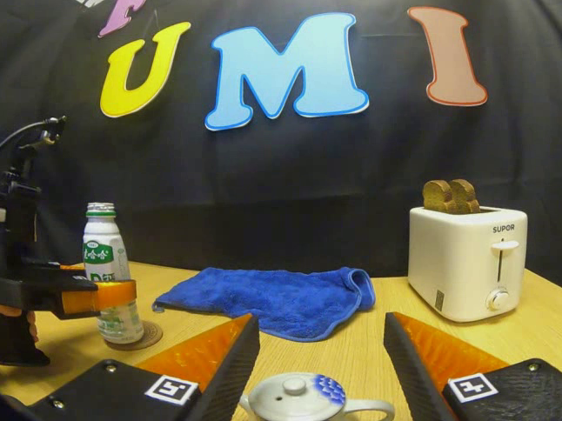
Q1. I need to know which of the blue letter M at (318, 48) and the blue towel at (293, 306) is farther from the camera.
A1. the blue letter M

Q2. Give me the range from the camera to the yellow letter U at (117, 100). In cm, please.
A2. around 60.0 cm

